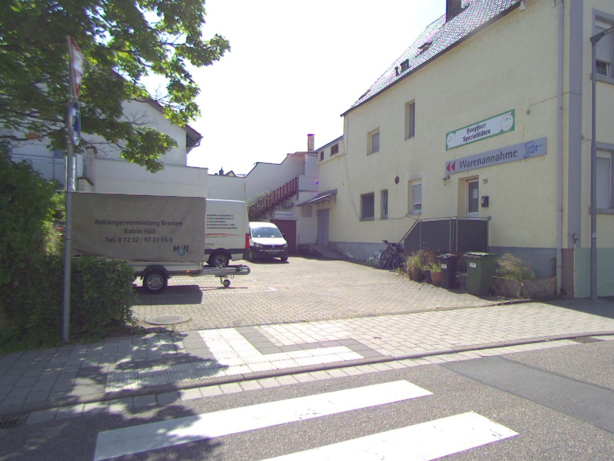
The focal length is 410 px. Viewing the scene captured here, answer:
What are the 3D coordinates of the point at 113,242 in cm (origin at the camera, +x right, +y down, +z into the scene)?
(-459, 26, 984)

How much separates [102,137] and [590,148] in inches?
438

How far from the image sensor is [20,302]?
19.1ft

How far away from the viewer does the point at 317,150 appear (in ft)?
83.2

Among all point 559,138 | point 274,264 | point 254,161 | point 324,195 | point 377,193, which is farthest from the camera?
point 254,161

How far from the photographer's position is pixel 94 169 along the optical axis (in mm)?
20024

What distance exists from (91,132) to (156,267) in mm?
4006

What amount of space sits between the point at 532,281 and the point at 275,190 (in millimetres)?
17329

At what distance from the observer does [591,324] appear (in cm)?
719

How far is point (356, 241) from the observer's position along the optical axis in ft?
67.1

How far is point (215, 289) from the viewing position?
10774mm

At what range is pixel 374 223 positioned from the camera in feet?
61.8

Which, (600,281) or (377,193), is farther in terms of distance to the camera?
(377,193)

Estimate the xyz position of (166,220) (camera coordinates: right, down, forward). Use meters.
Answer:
(-3.47, -0.24, 10.20)

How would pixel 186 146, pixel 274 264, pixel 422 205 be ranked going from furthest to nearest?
pixel 186 146 → pixel 274 264 → pixel 422 205

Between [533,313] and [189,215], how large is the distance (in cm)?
812

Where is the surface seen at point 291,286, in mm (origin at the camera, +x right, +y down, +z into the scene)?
(-414, 1518, 11412)

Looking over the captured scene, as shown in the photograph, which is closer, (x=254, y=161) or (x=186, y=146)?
(x=186, y=146)

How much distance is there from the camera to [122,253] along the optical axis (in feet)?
32.3

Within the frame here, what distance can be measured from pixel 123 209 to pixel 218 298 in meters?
3.08

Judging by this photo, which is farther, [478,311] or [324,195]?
[324,195]

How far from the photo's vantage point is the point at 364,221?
1970cm

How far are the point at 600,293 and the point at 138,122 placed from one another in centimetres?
1180
